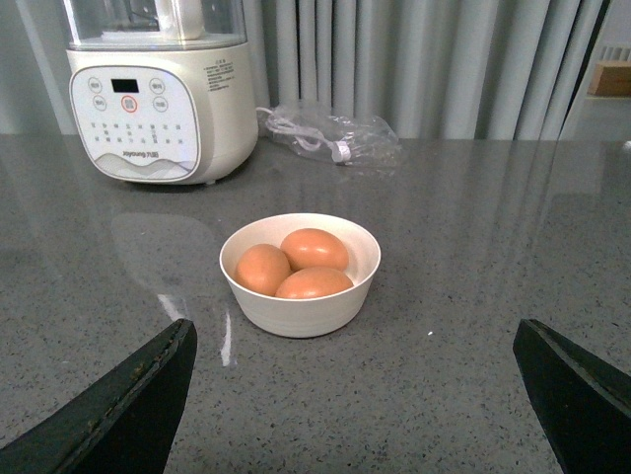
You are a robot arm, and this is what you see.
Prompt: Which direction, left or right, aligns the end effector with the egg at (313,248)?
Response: left

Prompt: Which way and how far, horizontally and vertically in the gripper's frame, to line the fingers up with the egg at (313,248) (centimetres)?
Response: left by 1.1, down by 8.9

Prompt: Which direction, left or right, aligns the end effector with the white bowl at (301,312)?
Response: left

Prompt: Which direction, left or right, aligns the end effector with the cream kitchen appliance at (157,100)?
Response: left

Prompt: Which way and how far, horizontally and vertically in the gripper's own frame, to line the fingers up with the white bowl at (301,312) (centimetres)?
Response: left by 1.8, down by 9.4

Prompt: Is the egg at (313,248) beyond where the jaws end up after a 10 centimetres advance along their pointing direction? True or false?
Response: true

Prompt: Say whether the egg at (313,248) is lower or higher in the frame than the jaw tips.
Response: higher

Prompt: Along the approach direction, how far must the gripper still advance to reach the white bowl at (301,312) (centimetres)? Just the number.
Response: 11.9

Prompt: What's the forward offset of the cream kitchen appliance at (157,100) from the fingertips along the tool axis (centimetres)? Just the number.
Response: 37.3

